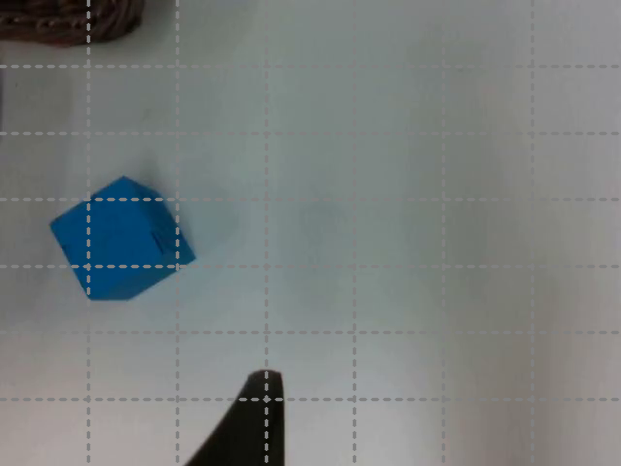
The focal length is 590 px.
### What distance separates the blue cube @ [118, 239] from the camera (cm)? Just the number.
31.5

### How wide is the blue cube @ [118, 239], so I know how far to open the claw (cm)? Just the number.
6.4

